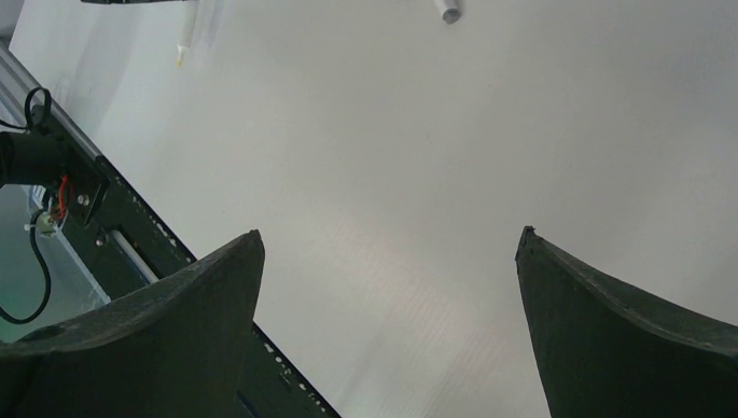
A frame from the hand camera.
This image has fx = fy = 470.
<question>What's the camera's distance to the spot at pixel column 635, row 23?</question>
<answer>27.6 cm</answer>
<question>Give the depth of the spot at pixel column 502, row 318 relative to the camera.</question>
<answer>32.1 cm</answer>
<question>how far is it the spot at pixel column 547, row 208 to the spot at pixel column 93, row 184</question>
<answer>52.0 cm</answer>
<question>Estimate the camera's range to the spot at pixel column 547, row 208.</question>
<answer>30.4 cm</answer>
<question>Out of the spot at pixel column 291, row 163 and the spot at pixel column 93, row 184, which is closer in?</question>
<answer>the spot at pixel column 291, row 163</answer>
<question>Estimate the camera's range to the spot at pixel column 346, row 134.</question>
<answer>39.0 cm</answer>
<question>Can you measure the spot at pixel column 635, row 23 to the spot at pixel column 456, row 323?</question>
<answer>23.4 cm</answer>
